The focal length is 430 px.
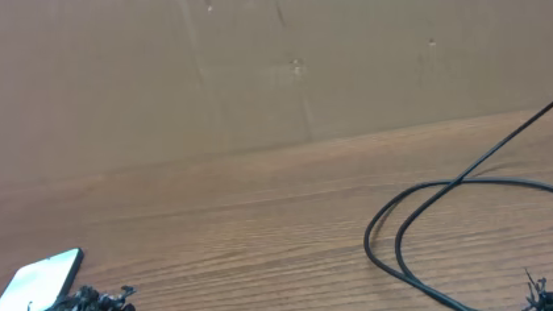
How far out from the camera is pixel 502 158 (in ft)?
1.495

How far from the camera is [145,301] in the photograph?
0.424m

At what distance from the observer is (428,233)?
0.384m

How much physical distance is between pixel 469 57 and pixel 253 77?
0.299 m

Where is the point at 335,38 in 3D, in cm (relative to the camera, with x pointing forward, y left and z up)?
(57.1, -8.0, 15.7)

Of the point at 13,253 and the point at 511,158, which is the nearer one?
the point at 511,158

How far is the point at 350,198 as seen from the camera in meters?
0.477

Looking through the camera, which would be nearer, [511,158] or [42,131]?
[511,158]

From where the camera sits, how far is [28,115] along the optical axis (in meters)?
0.760

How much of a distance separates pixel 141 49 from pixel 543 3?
1.795 ft

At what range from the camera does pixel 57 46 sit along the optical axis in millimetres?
688

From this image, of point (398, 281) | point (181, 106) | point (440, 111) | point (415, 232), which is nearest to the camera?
point (398, 281)

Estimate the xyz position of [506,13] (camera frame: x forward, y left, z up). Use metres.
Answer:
(0.498, -0.284, 0.176)

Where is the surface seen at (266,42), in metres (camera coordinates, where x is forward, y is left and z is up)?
(0.599, 0.012, 0.156)

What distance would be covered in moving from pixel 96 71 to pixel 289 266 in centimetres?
46.7

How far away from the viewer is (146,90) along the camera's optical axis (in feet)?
2.239

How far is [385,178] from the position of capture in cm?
49.2

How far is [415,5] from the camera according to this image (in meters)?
0.524

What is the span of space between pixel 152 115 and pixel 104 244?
230 mm

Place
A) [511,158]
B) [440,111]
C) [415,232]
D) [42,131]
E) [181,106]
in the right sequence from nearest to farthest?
[415,232] < [511,158] < [440,111] < [181,106] < [42,131]

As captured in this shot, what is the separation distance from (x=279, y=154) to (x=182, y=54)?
0.665ft

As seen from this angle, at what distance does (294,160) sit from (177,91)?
0.696 feet

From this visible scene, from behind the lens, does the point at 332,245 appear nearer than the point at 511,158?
Yes
